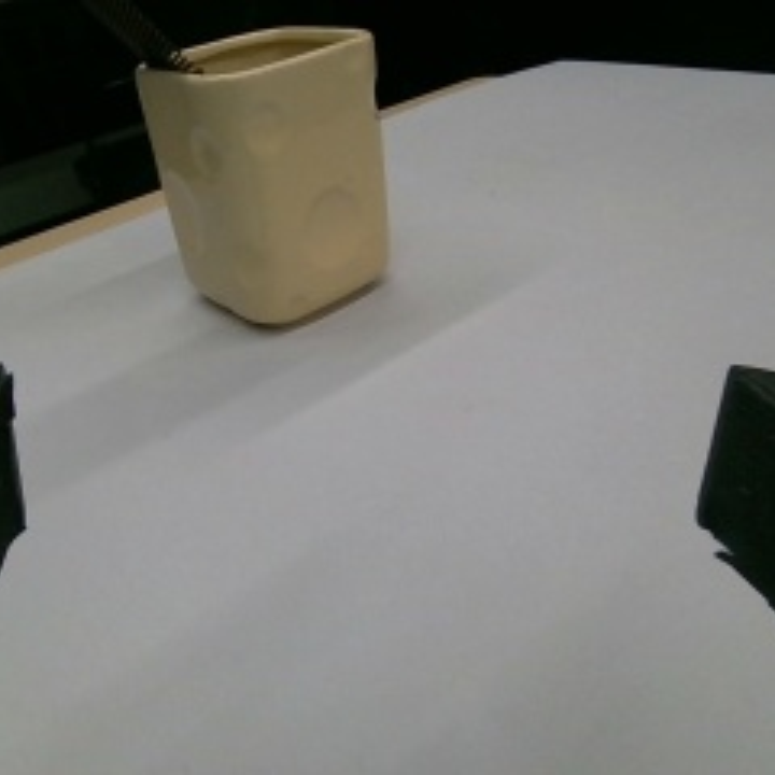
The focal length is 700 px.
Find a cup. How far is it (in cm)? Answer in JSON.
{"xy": [266, 121], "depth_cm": 26.2}
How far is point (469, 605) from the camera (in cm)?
18.6
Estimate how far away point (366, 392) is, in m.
0.27
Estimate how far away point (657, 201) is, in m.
0.38
